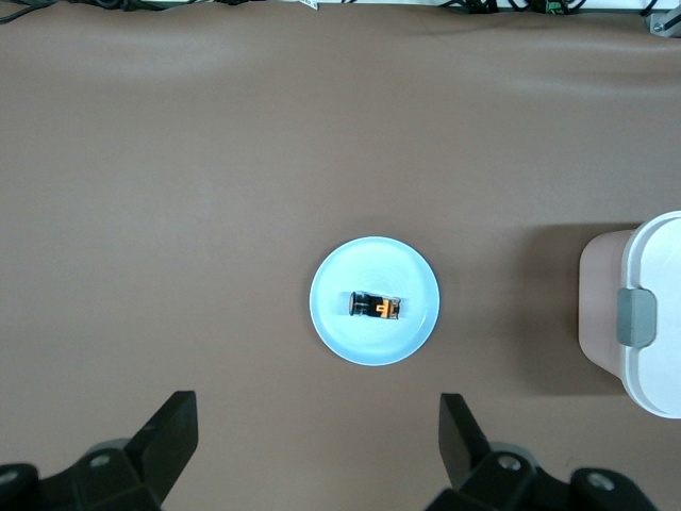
left or right the blue plate seen at <384, 266>:
right
distance from camera to the blue plate seen at <384, 266>:
60 cm
